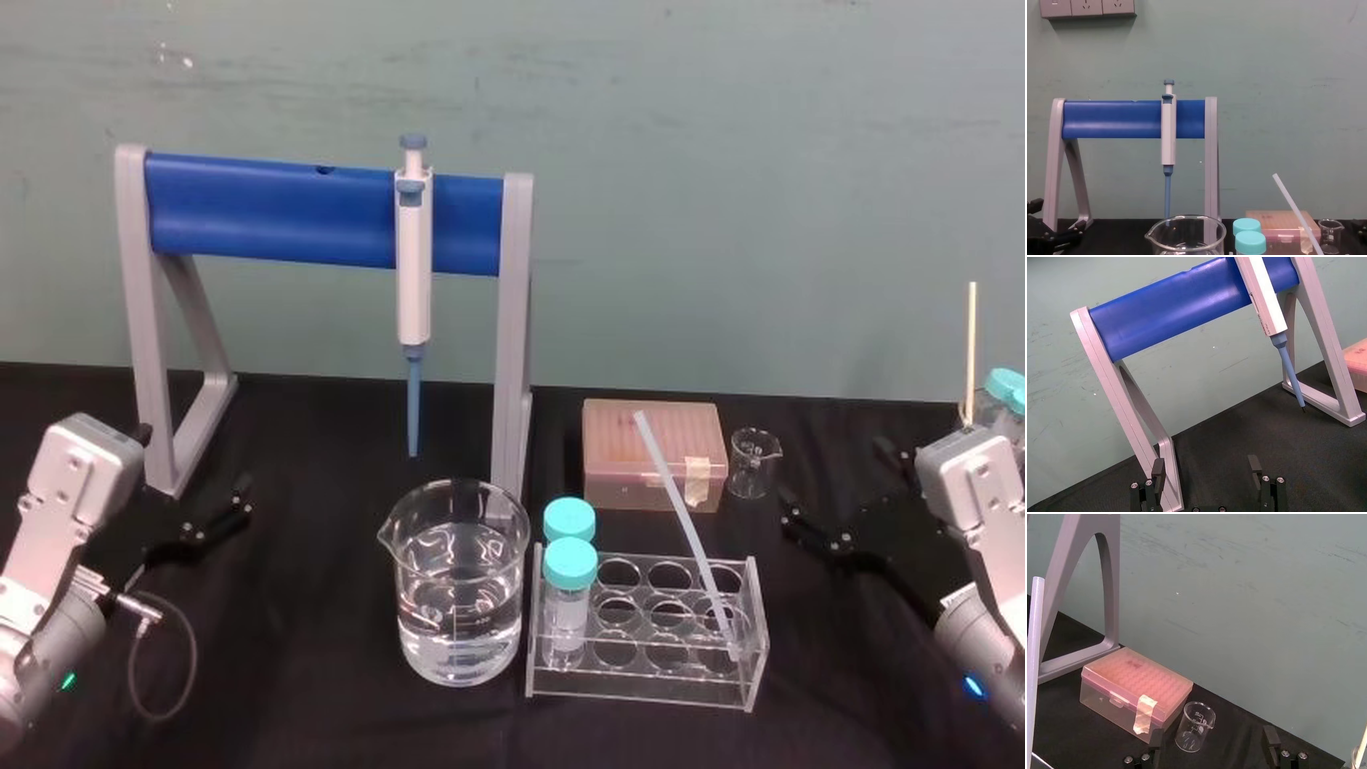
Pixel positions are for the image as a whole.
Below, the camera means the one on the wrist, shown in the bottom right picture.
### between the stirring rod at (1029, 689) and point (1317, 555) which is further from camera
Point (1317, 555).

### between point (1154, 576) and point (1256, 518) which is further from camera
Point (1154, 576).

### between point (1316, 712) and point (1233, 742) which is further from camera
Point (1316, 712).

